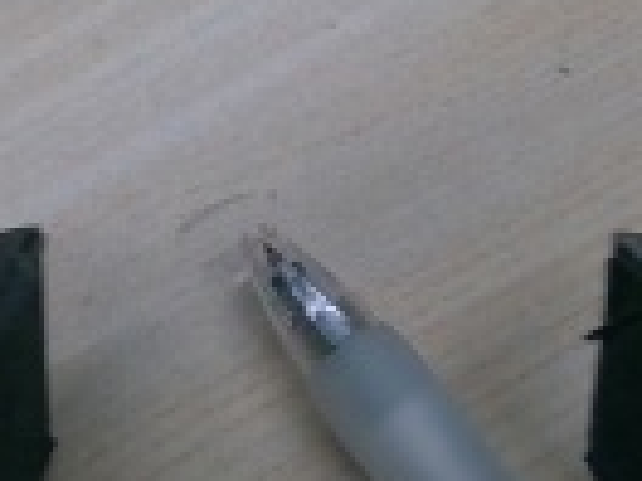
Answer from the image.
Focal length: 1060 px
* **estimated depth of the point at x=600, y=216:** 0.125 meters.
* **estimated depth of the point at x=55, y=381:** 0.108 meters.
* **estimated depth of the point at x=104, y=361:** 0.110 meters.
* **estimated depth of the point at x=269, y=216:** 0.120 meters.
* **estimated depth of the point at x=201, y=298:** 0.115 meters.
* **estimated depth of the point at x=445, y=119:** 0.128 meters.
